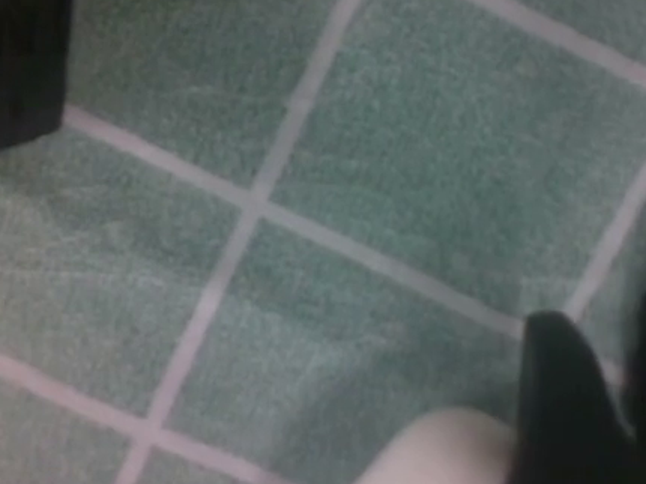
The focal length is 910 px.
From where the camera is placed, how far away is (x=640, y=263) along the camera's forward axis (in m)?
0.141

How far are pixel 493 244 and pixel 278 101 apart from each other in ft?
0.132

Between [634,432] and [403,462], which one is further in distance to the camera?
[403,462]

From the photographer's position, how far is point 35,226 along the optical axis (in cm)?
14.8

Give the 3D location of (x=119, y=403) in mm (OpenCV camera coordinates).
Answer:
(-33, 27, 154)

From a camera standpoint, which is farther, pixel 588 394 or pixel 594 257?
pixel 594 257

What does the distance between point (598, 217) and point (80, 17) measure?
0.278 feet

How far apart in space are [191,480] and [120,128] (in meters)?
0.060

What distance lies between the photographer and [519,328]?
0.144 meters

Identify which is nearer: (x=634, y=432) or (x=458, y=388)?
(x=634, y=432)

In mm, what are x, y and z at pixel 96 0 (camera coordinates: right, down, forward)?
(-34, -36, 139)

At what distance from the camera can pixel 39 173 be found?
0.146 m

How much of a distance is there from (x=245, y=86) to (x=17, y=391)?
0.209 ft

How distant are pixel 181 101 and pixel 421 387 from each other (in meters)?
0.059

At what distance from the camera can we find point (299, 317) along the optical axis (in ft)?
0.485

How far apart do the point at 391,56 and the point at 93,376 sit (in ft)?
0.233

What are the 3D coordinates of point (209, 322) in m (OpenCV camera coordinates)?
(-0.018, 0.013, 0.149)

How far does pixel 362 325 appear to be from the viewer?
147 mm

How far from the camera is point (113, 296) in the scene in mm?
150

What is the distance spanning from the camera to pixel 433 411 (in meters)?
0.148

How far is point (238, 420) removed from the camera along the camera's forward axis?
0.501 feet
